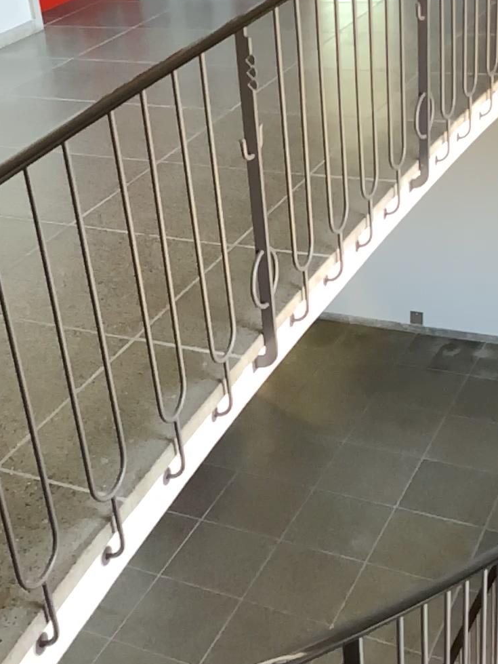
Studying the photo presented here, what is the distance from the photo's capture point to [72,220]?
225 centimetres

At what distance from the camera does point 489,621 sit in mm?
3252

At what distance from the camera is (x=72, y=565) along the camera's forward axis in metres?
2.40

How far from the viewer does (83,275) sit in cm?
219

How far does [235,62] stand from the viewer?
8.98 ft

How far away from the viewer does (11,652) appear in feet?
6.95

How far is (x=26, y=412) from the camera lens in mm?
2805

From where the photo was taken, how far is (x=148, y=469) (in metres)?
2.67
